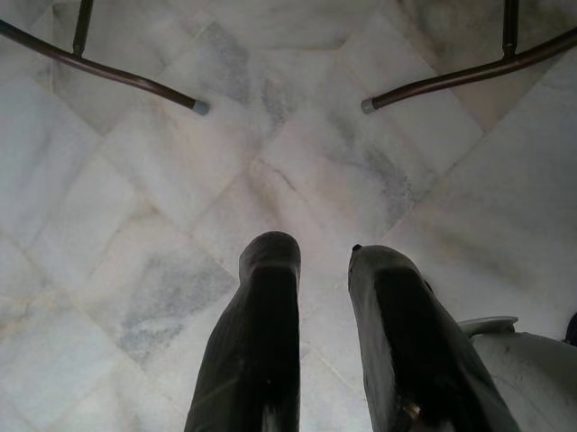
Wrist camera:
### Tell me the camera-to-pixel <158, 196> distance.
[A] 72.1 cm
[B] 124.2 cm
A

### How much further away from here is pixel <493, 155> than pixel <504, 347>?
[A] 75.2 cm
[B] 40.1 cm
B

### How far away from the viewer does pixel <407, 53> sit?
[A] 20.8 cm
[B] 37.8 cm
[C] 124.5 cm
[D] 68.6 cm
D

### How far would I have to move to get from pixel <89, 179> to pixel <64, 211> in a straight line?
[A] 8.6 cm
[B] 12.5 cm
A

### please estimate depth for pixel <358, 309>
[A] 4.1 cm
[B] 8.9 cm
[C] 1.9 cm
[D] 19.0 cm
B

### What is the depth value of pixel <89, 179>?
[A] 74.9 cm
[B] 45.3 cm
A

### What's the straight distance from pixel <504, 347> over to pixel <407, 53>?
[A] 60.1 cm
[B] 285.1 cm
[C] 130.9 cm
A

